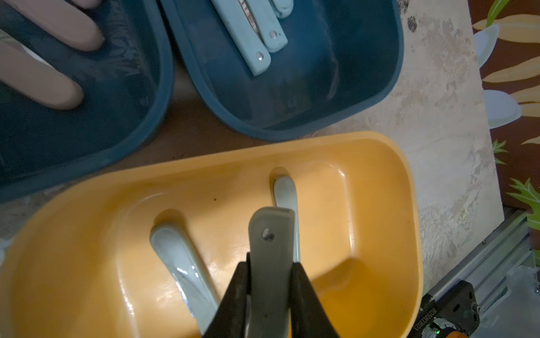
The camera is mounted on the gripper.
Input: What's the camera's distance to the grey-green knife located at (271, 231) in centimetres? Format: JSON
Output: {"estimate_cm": 8.7}
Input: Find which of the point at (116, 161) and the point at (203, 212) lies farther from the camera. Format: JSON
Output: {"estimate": "point at (203, 212)"}
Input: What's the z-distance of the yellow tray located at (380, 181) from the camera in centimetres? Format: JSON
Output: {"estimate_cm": 17.3}
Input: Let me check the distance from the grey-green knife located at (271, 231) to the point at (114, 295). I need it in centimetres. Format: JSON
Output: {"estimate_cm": 13.2}
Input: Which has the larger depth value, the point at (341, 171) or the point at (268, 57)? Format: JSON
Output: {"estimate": "point at (341, 171)"}
